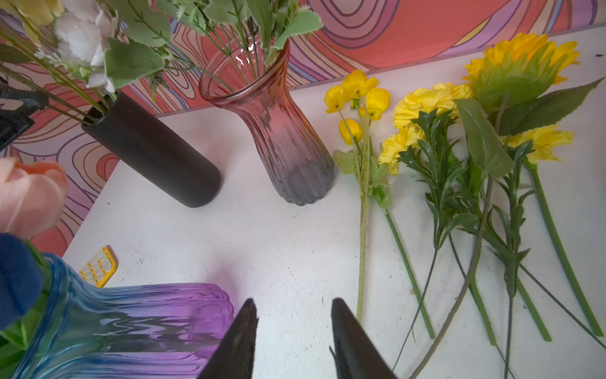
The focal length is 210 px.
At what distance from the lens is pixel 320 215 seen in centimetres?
34.3

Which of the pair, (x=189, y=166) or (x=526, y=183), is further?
(x=189, y=166)

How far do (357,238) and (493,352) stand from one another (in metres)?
0.166

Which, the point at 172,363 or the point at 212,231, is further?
the point at 212,231

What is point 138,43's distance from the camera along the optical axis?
0.628ft

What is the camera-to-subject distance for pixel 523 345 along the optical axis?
204 mm

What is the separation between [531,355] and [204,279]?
1.353 feet

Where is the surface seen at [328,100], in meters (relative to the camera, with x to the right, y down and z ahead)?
(0.064, -0.148, 0.381)

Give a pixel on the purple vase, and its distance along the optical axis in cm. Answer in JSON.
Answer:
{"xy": [147, 311], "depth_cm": 21.9}

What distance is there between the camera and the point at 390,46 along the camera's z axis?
0.429 metres

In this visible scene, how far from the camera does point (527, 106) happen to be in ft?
0.759

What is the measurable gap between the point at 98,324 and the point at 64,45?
0.211 meters

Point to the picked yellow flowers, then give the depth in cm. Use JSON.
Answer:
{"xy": [425, 98], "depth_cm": 26.1}

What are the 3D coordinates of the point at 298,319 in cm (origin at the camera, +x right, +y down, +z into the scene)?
(0.8, 16.4, 28.6)

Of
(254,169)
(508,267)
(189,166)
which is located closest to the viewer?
(508,267)

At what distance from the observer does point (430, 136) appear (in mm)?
271

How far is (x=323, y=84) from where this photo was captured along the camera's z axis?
49.0 cm

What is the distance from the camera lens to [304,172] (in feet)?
0.995

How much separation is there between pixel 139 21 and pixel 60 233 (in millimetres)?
691
